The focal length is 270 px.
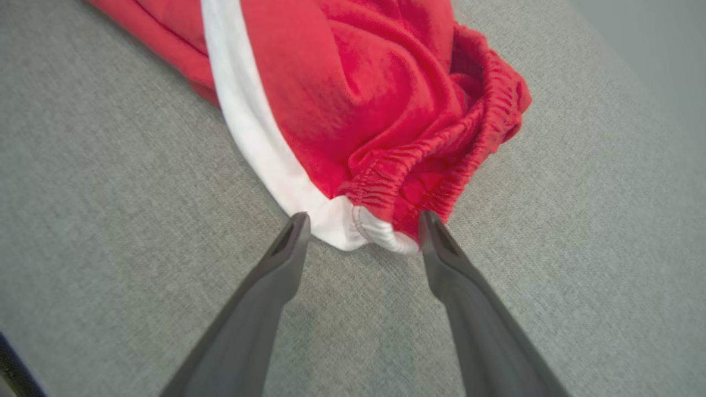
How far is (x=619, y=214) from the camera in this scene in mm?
164

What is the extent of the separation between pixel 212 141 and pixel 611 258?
0.740ft

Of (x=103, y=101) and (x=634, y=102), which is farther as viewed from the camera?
(x=634, y=102)

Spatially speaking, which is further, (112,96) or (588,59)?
(588,59)

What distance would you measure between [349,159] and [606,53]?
256 millimetres

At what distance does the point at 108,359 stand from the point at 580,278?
225 mm

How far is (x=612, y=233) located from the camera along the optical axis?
0.158 meters

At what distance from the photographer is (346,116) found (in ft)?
0.360

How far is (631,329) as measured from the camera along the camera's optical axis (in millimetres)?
146

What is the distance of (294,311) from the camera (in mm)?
113

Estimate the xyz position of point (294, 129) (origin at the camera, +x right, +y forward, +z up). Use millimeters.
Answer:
(-24, 115, 29)

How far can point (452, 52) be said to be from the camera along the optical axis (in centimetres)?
13.0

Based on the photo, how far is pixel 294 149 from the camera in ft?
0.383

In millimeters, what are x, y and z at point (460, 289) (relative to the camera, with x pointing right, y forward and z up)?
(29, 73, -25)

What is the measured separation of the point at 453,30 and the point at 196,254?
151 mm

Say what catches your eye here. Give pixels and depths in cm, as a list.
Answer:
- gathered elastic waistband (441,160): 11.8 cm

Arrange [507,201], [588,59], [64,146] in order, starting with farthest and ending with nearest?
[588,59] → [507,201] → [64,146]

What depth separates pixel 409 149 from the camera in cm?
10.7
